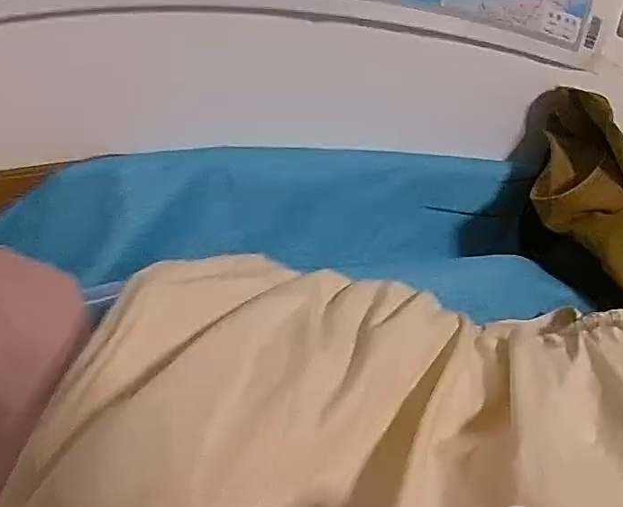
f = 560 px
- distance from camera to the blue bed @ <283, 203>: 37.1 cm
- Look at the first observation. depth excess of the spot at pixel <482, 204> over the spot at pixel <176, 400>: 27.8 cm
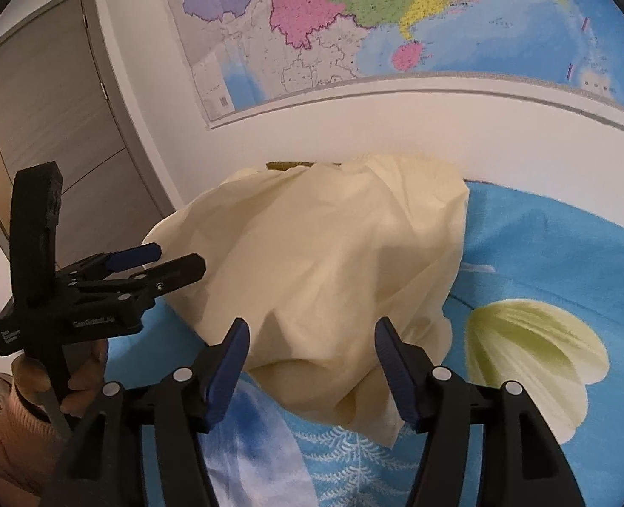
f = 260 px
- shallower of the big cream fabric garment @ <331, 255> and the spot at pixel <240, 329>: the spot at pixel <240, 329>
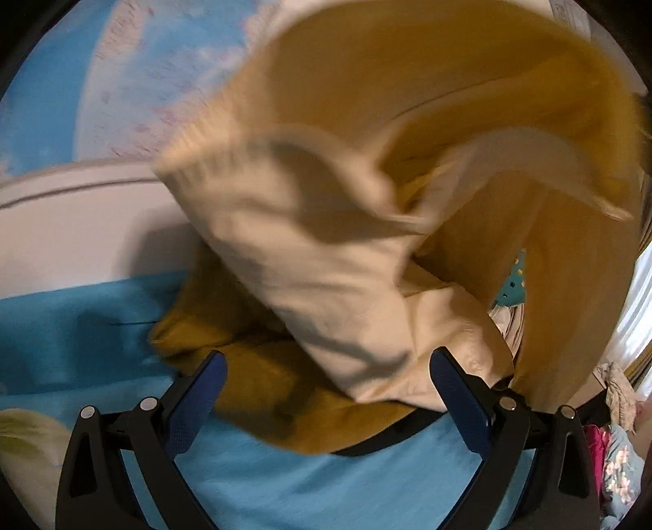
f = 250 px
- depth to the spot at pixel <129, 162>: 19.8 cm
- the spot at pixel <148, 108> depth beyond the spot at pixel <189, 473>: 5.5 cm
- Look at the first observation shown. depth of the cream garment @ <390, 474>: 16.2 cm
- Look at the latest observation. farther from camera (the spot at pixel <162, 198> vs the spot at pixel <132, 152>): the spot at pixel <162, 198>
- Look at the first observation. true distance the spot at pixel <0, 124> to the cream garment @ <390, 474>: 29.5 cm
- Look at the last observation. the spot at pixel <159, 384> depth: 17.1 cm
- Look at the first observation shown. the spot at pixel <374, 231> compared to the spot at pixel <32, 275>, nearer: the spot at pixel <32, 275>
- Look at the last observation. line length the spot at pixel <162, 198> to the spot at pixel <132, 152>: 7.4 cm
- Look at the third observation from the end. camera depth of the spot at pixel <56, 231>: 31.7 cm
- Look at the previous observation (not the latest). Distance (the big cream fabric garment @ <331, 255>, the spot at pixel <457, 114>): 20.0 cm
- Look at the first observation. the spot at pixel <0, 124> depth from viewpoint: 29.6 cm
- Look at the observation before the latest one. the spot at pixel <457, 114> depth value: 20.8 cm
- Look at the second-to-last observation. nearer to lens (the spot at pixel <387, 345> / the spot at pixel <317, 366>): the spot at pixel <387, 345>
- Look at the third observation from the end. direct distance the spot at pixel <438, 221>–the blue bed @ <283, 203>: 12.7 cm
